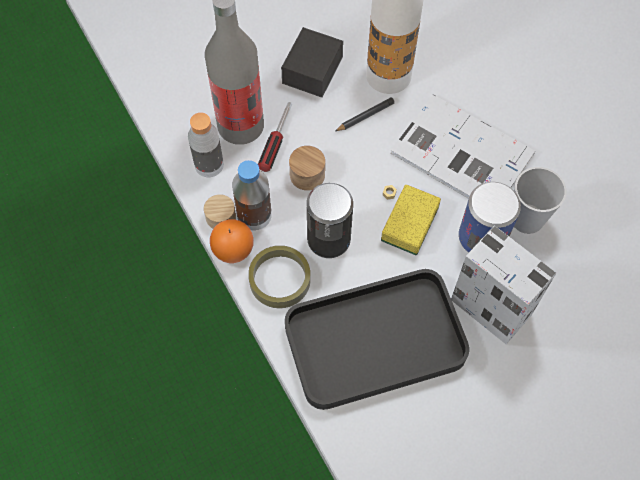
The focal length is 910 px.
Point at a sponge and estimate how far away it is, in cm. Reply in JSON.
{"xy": [410, 219], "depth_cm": 136.7}
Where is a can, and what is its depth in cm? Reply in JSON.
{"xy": [329, 220], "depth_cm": 126.3}
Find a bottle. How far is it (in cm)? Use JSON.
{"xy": [234, 78], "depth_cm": 129.9}
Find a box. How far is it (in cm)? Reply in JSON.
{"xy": [312, 62], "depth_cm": 147.2}
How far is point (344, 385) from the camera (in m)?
1.283
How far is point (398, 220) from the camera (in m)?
1.366
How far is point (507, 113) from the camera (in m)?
1.486
